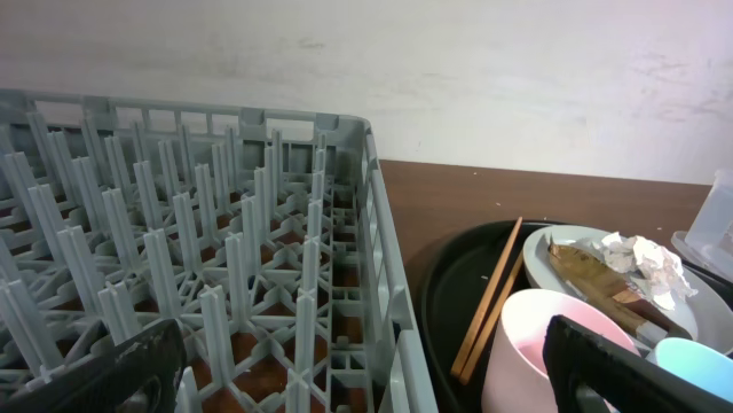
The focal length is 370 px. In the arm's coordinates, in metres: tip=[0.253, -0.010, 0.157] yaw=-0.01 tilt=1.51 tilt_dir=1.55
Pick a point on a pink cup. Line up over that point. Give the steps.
Pink cup: pixel (518, 389)
Where the gripper would land: below the image
Gap right in the image: about 0.096 m
Gap up in the image: about 0.062 m
Image right, in the arm's axes = (cos(yaw), sin(yaw)) = (cos(-0.01), sin(-0.01)) = (1.000, -0.010)
Image up, in the arm's axes = (-sin(yaw), cos(yaw)) = (0.010, 1.000)
Move = gap right * image right + gap up * image up = 0.096 * (1.000, -0.010) + 0.062 * (0.010, 1.000) = (0.097, 0.061) m
New position = tip + move = (0.253, -0.010) + (0.097, 0.061) = (0.350, 0.051) m
Distance to move = sqrt(0.097^2 + 0.061^2) = 0.115 m
Already lined up (within 0.02 m)? 0.115 >= 0.02, so no
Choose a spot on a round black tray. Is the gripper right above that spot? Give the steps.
Round black tray: pixel (459, 273)
Where the gripper would land: below the image
Gap right in the image: about 0.115 m
Gap up in the image: about 0.236 m
Image right, in the arm's axes = (cos(yaw), sin(yaw)) = (cos(-0.01), sin(-0.01)) = (1.000, -0.010)
Image up, in the arm's axes = (-sin(yaw), cos(yaw)) = (0.010, 1.000)
Move = gap right * image right + gap up * image up = 0.115 * (1.000, -0.010) + 0.236 * (0.010, 1.000) = (0.117, 0.235) m
New position = tip + move = (0.253, -0.010) + (0.117, 0.235) = (0.370, 0.225) m
Distance to move = sqrt(0.117^2 + 0.235^2) = 0.263 m
Lined up (within 0.02 m)? 0.263 >= 0.02, so no
